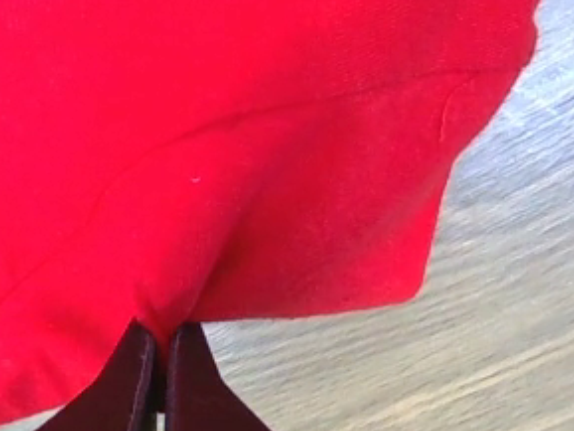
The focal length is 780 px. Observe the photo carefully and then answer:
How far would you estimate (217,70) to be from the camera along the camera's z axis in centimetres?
15.9

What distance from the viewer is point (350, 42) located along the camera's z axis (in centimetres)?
15.7

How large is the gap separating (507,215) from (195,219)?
0.221 ft

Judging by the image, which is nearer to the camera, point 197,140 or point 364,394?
point 197,140

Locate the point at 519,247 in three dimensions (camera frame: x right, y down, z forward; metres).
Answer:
(0.050, 0.007, 0.177)

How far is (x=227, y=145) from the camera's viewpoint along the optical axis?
0.16 meters

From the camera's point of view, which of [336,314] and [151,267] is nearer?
[151,267]

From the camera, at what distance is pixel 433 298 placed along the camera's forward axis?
18.2cm

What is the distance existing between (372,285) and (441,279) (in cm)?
1.6

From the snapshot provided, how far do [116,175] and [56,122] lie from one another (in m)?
0.02

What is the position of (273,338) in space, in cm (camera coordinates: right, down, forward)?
(-0.4, 2.9, 18.5)

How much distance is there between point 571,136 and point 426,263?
0.131ft

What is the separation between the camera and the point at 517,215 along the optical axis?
174 millimetres

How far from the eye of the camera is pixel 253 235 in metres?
0.17

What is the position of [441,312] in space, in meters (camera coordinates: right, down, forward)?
(0.035, 0.022, 0.183)

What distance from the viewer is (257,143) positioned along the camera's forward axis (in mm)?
163

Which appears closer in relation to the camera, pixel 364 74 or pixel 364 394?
pixel 364 74

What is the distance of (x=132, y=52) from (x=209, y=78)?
1.7 centimetres

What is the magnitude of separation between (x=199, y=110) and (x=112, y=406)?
0.08m

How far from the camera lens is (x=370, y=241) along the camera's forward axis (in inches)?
6.72

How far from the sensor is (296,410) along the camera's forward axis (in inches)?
7.58
